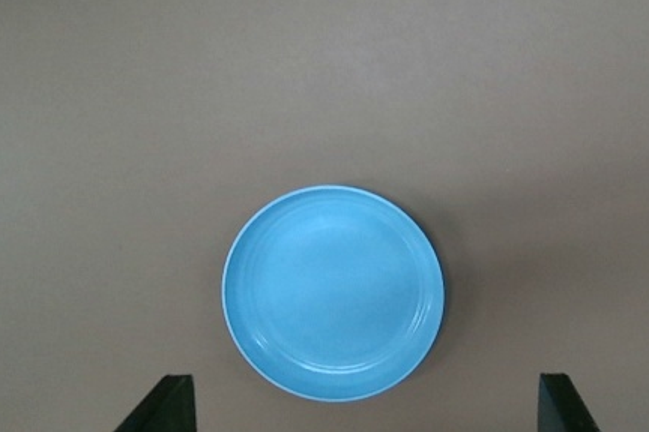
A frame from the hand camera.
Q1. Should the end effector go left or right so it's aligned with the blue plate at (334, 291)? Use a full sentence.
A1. In the photo, the blue plate at (334, 291) is found to the left of the gripper.

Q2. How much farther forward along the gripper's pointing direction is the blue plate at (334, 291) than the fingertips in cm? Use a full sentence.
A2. Ignoring sideways offset, the blue plate at (334, 291) is ahead of the fingertips along the gripper's axis by 36.5 cm.

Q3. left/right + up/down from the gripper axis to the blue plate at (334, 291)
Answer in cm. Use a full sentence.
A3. Move the gripper 5.6 cm to the left and 8.6 cm down.

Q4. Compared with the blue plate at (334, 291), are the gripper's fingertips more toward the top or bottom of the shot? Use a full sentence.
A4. The gripper's fingertips are closer to the bottom edge than the blue plate at (334, 291).

